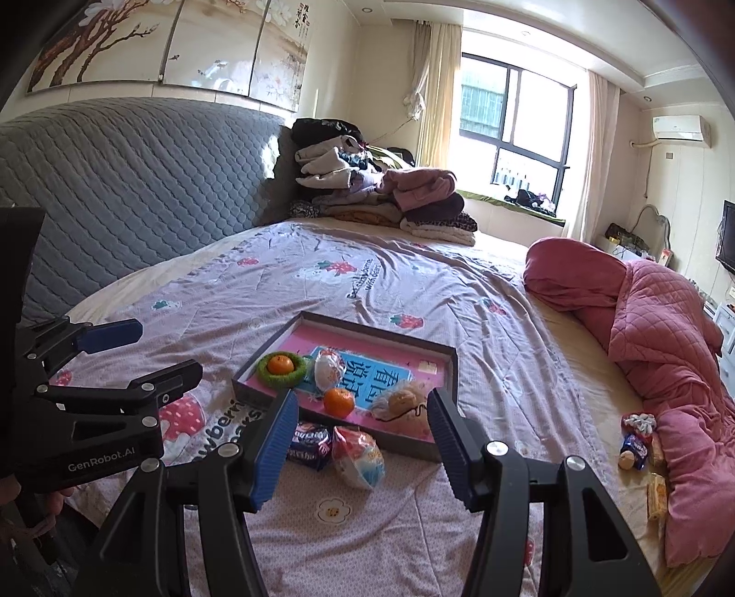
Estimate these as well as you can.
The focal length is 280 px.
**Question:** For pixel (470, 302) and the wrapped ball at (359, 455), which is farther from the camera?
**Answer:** The more distant is pixel (470, 302).

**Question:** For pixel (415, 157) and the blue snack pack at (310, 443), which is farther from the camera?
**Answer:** The more distant is pixel (415, 157).

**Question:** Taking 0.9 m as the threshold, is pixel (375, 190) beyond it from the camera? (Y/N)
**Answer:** Y

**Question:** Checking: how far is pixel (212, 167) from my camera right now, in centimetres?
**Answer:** That's 83.5 cm.

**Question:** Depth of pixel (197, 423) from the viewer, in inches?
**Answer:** About 11.8 in.

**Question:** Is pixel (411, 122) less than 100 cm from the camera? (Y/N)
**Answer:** N

